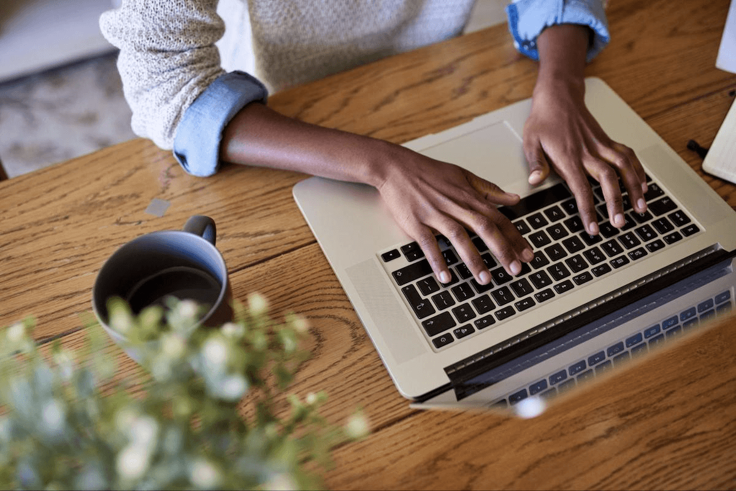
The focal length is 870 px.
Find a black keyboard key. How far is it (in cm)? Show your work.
Pixel: (536, 201)
Opposite edges: (503, 214), (567, 189)
Size in pixels = √((567 − 503)² + (214 − 189)²) = 69 px
Real size ≈ 6.4 cm
Distance from the camera = focal length × real size ÷ size in pixels = 870 × 6.4 ÷ 69 = 80.7 cm
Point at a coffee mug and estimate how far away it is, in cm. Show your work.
Pixel: (167, 273)
Opposite edges: (93, 287), (224, 263)
Size in pixels = √((224 − 93)² + (287 − 263)²) = 133 px
Real size ≈ 10.8 cm
Distance from the camera = focal length × real size ÷ size in pixels = 870 × 10.8 ÷ 133 = 70.6 cm
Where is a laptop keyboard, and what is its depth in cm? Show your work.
Pixel: (541, 273)
Opposite edges: (407, 303), (683, 211)
Size in pixels = √((683 − 407)² + (303 − 211)²) = 291 px
Real size ≈ 25.9 cm
Distance from the camera = focal length × real size ÷ size in pixels = 870 × 25.9 ÷ 291 = 77.4 cm
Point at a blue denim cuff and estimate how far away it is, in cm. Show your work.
Pixel: (213, 121)
Opposite edges: (181, 166), (246, 73)
Size in pixels = √((246 − 181)² + (166 − 73)²) = 113 px
Real size ≈ 10.9 cm
Distance from the camera = focal length × real size ÷ size in pixels = 870 × 10.9 ÷ 113 = 83.9 cm
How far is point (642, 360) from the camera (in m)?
0.73
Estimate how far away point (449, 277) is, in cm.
75.8
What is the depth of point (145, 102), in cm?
85.3
